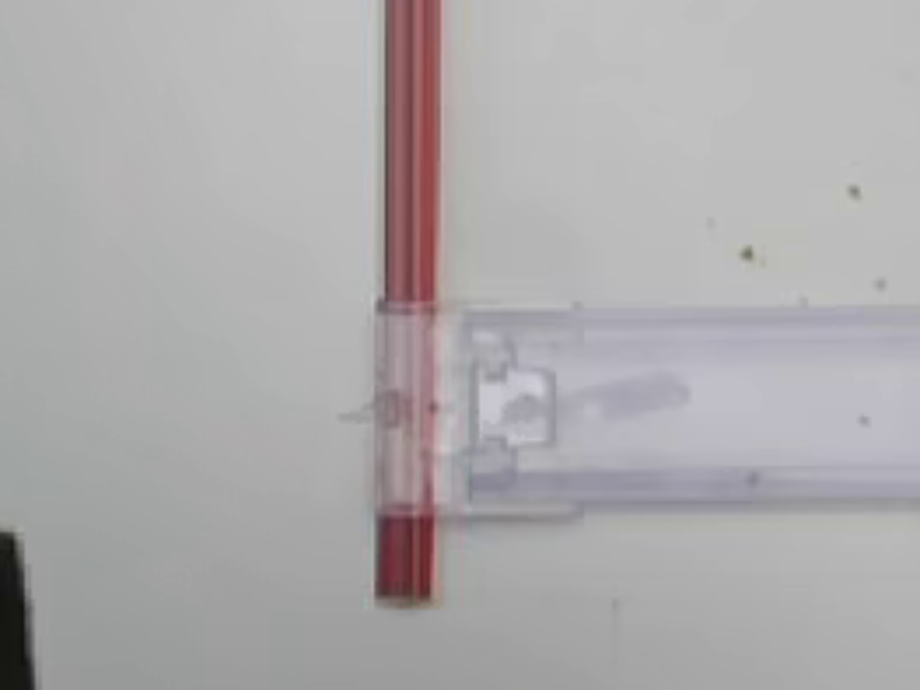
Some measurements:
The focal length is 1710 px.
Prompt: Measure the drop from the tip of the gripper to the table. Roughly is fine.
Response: 0.19 metres.

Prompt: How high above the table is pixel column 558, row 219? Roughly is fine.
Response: 0.00 metres.

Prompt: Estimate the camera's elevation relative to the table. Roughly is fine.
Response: 0.31 metres.

